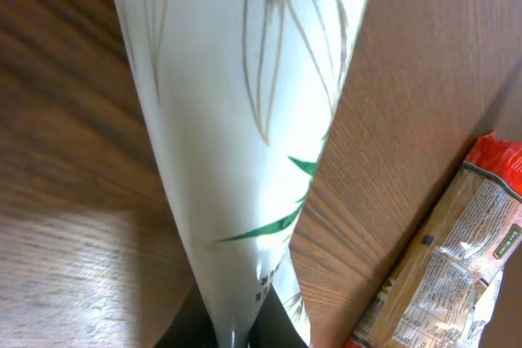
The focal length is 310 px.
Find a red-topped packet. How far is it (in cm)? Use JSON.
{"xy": [429, 312], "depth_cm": 24.1}
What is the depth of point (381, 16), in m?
0.134
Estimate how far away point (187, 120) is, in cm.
6.4
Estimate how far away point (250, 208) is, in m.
0.069
